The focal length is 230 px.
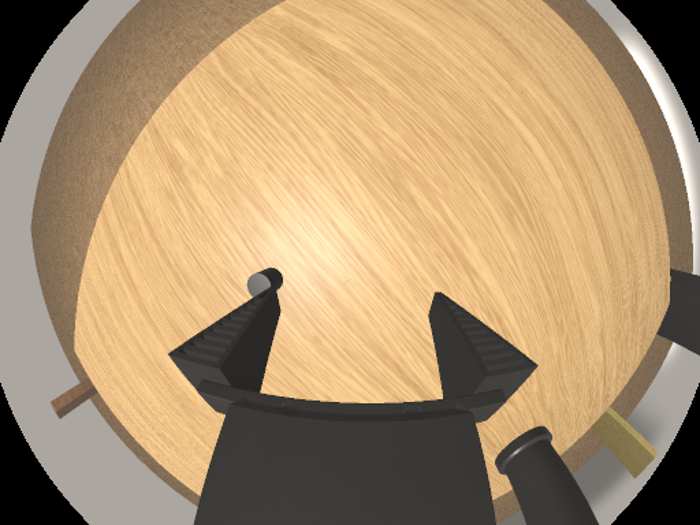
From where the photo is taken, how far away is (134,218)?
168 millimetres

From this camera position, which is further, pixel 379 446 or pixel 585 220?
pixel 585 220

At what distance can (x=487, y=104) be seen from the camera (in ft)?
0.44

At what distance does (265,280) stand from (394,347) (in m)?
0.11

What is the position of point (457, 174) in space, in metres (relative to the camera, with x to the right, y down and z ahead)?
(0.078, -0.064, 0.147)

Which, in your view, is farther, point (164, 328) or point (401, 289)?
point (164, 328)

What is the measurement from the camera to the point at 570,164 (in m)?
0.13

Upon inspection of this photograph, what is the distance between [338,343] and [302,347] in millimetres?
29

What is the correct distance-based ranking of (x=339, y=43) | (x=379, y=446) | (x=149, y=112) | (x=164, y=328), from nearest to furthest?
(x=379, y=446) → (x=339, y=43) → (x=164, y=328) → (x=149, y=112)

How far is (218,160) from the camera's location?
15.6cm

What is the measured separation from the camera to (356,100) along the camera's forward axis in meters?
0.14

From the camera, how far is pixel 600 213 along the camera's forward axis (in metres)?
0.14

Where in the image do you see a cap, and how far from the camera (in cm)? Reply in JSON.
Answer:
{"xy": [264, 280], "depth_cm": 14.2}

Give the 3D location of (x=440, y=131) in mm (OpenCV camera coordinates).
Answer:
(68, -97, 143)

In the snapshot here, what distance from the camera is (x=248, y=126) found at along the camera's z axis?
15.0 centimetres

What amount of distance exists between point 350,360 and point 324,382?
3.3cm

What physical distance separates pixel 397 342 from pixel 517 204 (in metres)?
0.15

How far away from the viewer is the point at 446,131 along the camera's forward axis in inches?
5.61
